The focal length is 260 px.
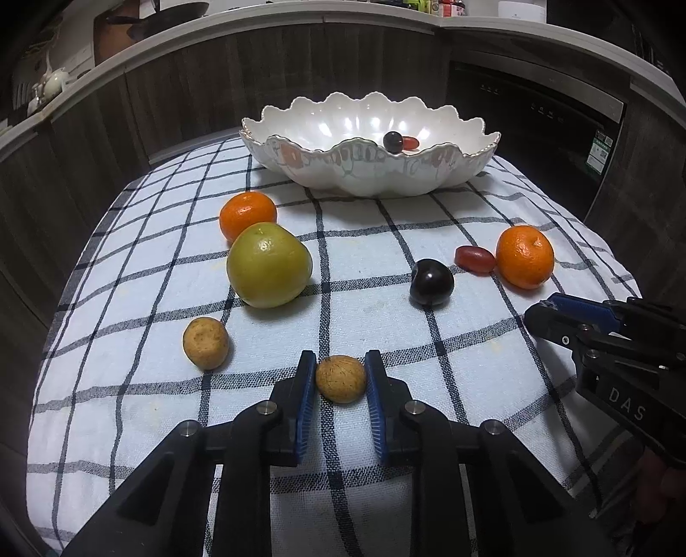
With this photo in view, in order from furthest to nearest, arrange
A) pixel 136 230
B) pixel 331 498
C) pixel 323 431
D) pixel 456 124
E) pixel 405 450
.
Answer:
pixel 456 124
pixel 136 230
pixel 323 431
pixel 331 498
pixel 405 450

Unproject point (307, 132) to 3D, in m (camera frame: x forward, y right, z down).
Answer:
(0.315, -0.046, -0.222)

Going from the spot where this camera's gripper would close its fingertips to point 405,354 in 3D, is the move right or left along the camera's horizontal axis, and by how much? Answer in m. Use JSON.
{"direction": "right", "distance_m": 0.034}

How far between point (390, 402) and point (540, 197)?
1.062 ft

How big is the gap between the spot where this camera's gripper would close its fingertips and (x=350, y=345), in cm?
1.1

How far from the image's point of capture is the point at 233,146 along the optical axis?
0.349 metres

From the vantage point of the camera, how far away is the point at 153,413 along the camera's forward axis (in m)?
0.105

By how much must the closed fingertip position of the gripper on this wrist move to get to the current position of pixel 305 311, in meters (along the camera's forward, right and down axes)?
(0.020, -0.020, -0.024)

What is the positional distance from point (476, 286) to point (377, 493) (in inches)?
5.43

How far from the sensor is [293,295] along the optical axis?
14.1 centimetres

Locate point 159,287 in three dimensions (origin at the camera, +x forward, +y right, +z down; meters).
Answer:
(0.164, -0.136, -0.004)

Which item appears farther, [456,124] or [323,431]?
[456,124]

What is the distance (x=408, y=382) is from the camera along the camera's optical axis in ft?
0.397

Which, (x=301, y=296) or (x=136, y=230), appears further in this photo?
(x=136, y=230)

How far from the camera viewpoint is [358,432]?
0.346 feet

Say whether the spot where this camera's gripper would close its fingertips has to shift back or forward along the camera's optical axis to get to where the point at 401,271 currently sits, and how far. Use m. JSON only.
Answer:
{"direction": "forward", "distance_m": 0.041}

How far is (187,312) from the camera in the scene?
0.150m

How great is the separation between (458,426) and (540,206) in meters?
0.289

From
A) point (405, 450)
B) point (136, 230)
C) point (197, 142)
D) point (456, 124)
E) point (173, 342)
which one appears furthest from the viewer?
point (197, 142)

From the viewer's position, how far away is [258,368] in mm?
128

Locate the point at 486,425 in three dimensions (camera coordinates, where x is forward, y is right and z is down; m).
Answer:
(0.063, 0.044, 0.040)

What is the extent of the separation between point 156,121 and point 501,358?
3.006ft

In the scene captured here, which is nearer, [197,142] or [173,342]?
[173,342]

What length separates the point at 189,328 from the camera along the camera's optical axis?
118mm

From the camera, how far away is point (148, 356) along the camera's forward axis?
0.128 m

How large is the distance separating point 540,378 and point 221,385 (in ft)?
0.577

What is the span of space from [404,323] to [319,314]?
4.9 cm
